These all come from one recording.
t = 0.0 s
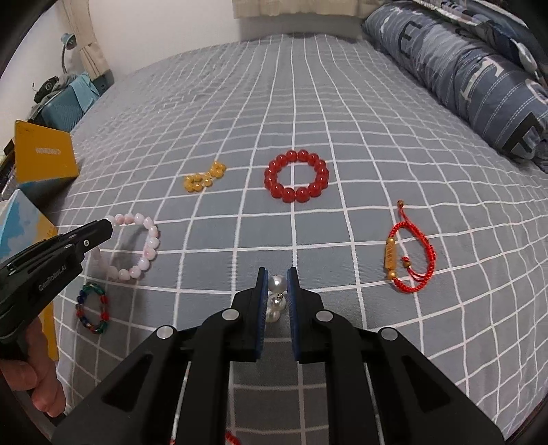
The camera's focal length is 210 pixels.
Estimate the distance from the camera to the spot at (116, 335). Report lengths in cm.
13.2
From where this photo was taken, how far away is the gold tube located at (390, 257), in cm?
15.4
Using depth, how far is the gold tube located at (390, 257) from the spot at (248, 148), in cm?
21.7
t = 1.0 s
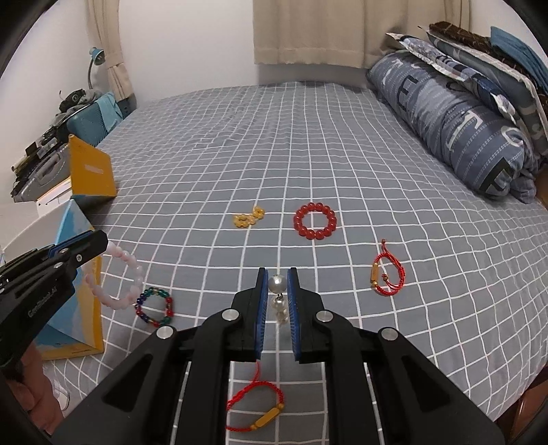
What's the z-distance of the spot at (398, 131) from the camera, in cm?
65.5
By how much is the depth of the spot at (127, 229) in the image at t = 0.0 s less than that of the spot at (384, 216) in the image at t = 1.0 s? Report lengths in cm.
13.8
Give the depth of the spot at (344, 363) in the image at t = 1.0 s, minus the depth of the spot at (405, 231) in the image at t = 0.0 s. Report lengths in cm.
-12.5
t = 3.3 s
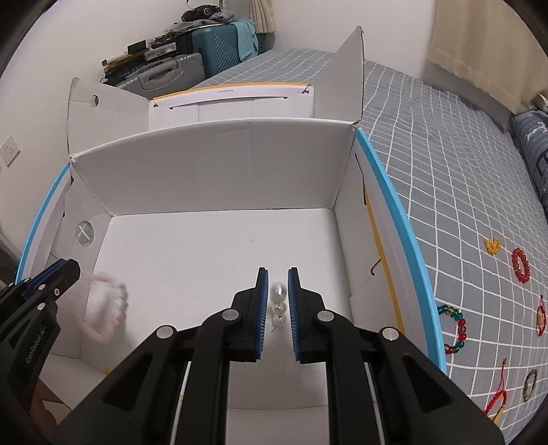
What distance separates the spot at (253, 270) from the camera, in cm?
21.3
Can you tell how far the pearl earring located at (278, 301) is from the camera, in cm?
19.4
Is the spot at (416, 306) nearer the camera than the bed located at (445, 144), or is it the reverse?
spot at (416, 306)
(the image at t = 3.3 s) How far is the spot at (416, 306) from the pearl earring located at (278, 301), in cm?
13.3
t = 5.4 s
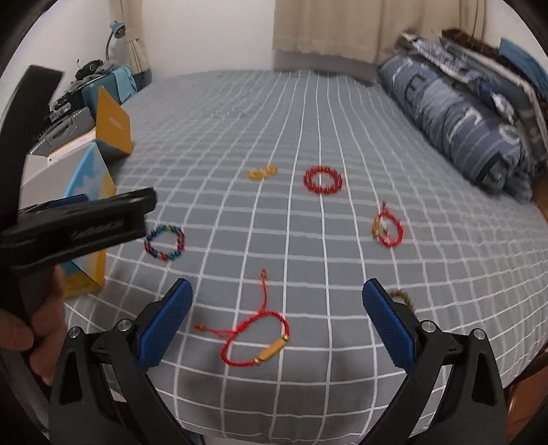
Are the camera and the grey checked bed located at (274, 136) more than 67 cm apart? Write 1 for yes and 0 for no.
0
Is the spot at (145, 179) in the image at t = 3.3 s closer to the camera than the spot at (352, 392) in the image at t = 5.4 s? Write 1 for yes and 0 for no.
0
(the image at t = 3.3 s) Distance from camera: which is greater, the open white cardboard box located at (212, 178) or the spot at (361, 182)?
open white cardboard box located at (212, 178)
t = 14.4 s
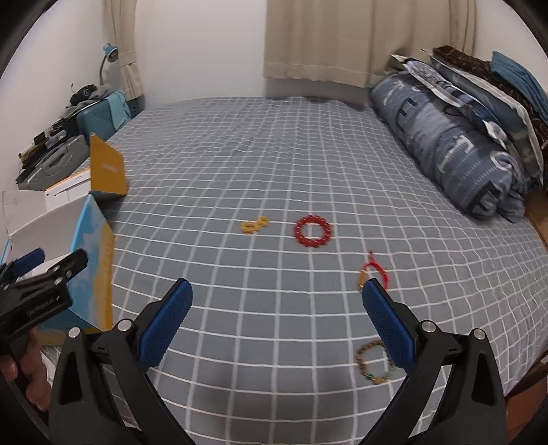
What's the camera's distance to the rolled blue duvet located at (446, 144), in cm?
45.6
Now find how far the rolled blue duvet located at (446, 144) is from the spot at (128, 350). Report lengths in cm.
74.1
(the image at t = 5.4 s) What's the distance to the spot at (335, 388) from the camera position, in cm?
15.3
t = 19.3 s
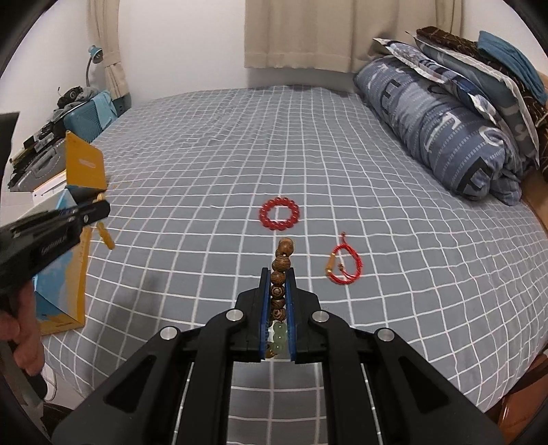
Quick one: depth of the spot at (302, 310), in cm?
7.9
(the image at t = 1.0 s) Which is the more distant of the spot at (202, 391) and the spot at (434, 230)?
spot at (434, 230)
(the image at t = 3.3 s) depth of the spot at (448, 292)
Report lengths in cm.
18.8
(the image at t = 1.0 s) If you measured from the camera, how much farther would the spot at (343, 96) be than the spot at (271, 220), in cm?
48.6
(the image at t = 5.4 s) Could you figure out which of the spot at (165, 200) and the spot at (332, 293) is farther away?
spot at (165, 200)
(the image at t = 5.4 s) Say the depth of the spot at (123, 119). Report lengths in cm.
38.0
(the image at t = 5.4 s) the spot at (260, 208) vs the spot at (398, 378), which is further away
spot at (260, 208)
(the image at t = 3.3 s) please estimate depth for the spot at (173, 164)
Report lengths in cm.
19.1
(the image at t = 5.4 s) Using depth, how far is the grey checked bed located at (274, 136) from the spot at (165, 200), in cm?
30.9
